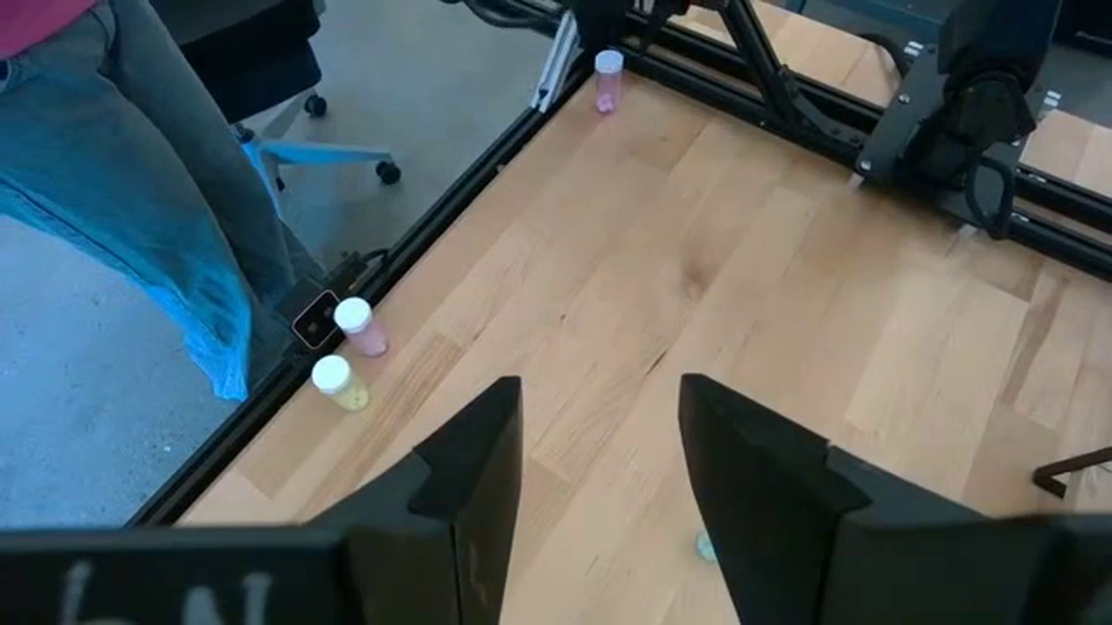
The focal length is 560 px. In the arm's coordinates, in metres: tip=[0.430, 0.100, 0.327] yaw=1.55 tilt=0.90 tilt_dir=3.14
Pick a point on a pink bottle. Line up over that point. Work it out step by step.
Pink bottle: pixel (353, 315)
Spot straight below the gripper: (578, 573)
Gap right in the image ≈ -0.170 m
Gap up in the image ≈ 0.173 m
Image right, in the arm's axes = (cos(yaw), sin(yaw)) = (cos(1.55), sin(1.55)) = (0.021, 1.000)
Image up, in the arm's axes = (-sin(yaw), cos(yaw)) = (-1.000, 0.021)
Move = gap right × image right + gap up × image up = -0.170 × (0.021, 1.000) + 0.173 × (-1.000, 0.021) = (-0.177, -0.166) m
Goal = tip + move = (0.430, 0.100) + (-0.177, -0.166) = (0.253, -0.066) m
Distance to move = √((-0.177)² + (-0.166)²) = 0.243 m
Lined up before the move (within 0.02 m)? 0.243 ≥ 0.02, so no
